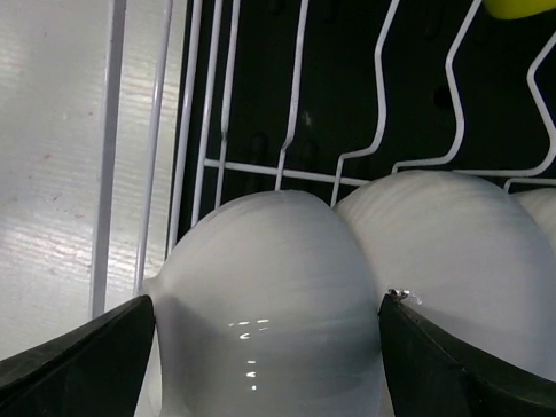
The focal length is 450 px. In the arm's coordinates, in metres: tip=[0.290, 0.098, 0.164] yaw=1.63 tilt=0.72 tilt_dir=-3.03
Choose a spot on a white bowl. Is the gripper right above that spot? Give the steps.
White bowl: at (263, 376)
Going straight down, the gripper lands at: (264, 308)
Offset right in the image ≈ 0.001 m
Offset up in the image ≈ -0.018 m
Image right, in the arm's axes = (cos(yaw), sin(yaw)) = (cos(1.63), sin(1.63)) = (-0.059, 0.998)
Image up, in the arm's axes = (-sin(yaw), cos(yaw)) = (-0.998, -0.059)
Move = offset right × image right + offset up × image up = 0.001 × (-0.059, 0.998) + (-0.018) × (-0.998, -0.059) = (0.018, 0.002) m
Goal = tip + move = (0.290, 0.098) + (0.018, 0.002) = (0.308, 0.100) m
Distance to move = √(0.018² + 0.002²) = 0.018 m
Lined up (within 0.02 m)? 0.018 < 0.02, so yes
